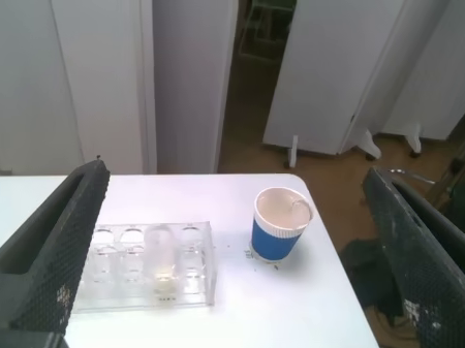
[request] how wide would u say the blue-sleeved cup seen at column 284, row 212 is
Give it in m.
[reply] 0.065 m.
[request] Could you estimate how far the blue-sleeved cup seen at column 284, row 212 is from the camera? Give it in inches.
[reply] 17.8 in.
